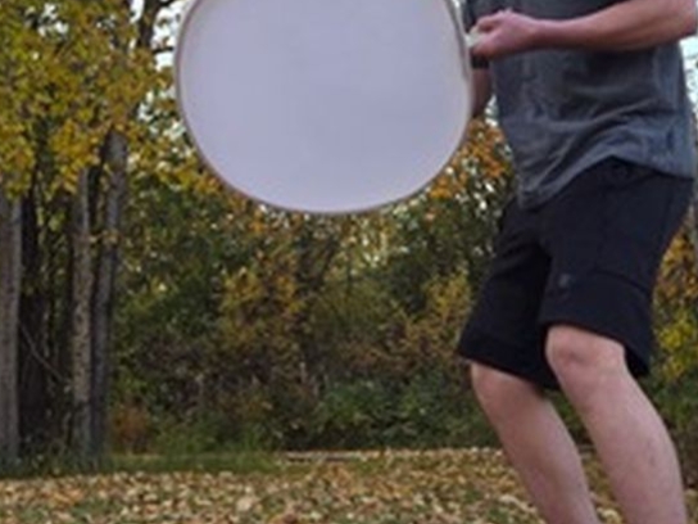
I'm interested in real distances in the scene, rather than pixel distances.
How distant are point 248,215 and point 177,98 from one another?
19.9m

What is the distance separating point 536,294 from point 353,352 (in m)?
20.5

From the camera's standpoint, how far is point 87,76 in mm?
11696

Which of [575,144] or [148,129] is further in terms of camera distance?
[148,129]

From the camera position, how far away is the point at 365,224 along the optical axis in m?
25.7

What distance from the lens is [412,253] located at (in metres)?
25.6

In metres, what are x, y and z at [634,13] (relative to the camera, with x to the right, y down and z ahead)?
(0.48, -0.42, 2.96)

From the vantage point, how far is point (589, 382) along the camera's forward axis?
119 inches

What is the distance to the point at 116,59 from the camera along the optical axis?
11.6 m

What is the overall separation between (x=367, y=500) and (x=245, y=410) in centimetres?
1430

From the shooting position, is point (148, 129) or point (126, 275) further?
point (126, 275)

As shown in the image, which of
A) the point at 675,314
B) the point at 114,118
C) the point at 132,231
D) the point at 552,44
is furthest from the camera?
the point at 132,231

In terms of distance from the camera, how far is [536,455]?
338cm

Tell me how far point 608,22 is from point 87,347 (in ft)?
36.8

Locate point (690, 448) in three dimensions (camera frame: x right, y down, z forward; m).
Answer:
(1.79, 0.98, 9.22)

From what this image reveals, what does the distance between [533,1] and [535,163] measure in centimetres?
30

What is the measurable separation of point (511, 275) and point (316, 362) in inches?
815

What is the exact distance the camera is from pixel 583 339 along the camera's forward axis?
304 cm

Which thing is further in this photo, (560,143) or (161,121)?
(161,121)

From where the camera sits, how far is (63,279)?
14878 millimetres

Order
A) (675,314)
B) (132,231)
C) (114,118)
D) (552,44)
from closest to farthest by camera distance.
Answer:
(552,44), (114,118), (675,314), (132,231)

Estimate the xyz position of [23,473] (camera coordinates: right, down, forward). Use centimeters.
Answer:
(-238, 154, 1258)

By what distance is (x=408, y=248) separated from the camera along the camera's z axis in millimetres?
25742
